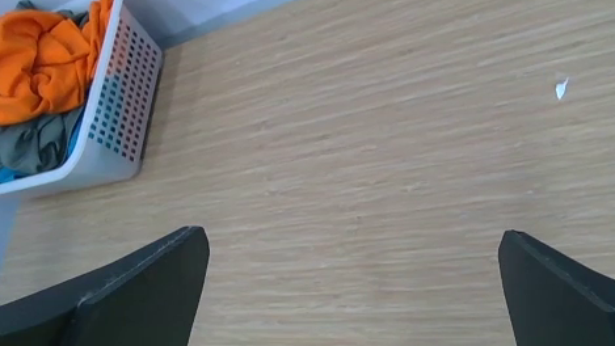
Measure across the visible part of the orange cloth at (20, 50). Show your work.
Physical size ≈ 12.5 cm
Edge pixels: (8, 13), (41, 112)
Size in the image = √((41 − 8)² + (112 − 13)²) = 104 px
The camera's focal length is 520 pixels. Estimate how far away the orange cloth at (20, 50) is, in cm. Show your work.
Depth = focal length × physical size ÷ size in the image = 520 × 12.5 ÷ 104 = 62.5 cm
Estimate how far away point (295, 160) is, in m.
0.53
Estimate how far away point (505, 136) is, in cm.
41.7
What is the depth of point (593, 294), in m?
0.09
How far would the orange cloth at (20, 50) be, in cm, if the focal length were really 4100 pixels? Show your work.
Depth = focal length × physical size ÷ size in the image = 4100 × 12.5 ÷ 104 = 492.8 cm
